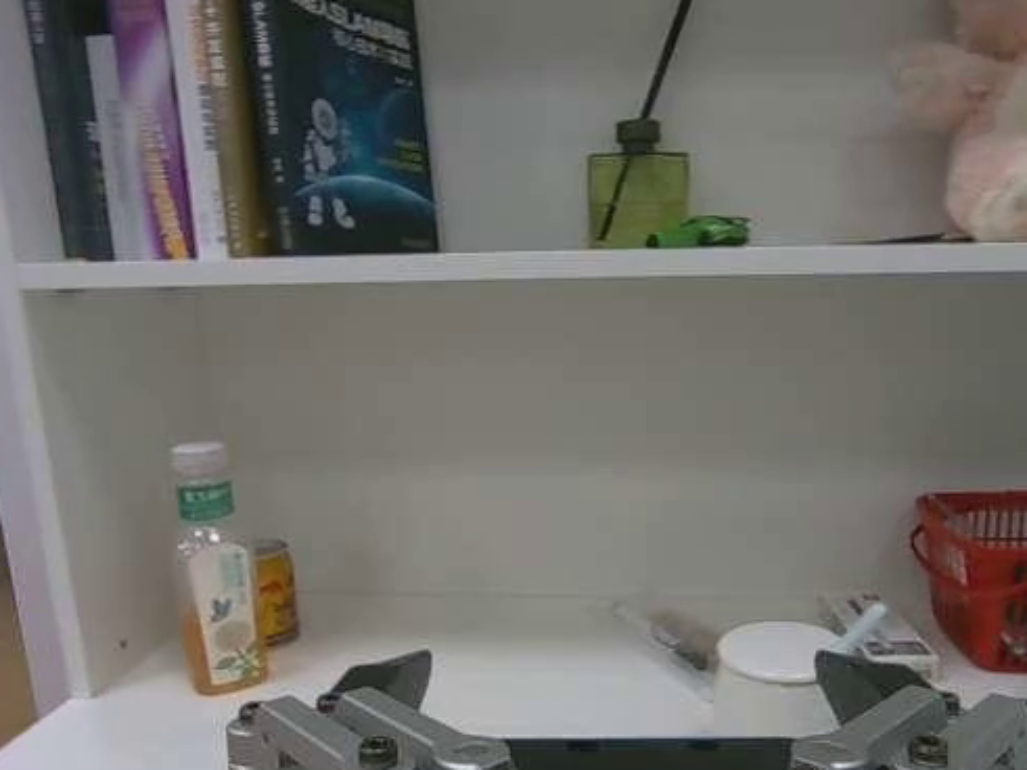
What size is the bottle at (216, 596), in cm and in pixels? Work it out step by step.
Physical size: about 20.5 cm
Edge pixels: (196, 444), (230, 691)
Size in the image = sqrt((230 - 196)^2 + (691 - 444)^2) = 249 px
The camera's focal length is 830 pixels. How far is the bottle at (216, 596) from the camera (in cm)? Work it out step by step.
Depth = focal length * physical size / size in the image = 830 * 20.5 / 249 = 68.3 cm
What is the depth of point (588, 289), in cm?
79.7
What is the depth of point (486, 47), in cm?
74.9
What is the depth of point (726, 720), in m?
0.524
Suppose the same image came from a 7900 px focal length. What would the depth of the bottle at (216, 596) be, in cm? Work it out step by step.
Depth = focal length * physical size / size in the image = 7900 * 20.5 / 249 = 650.4 cm
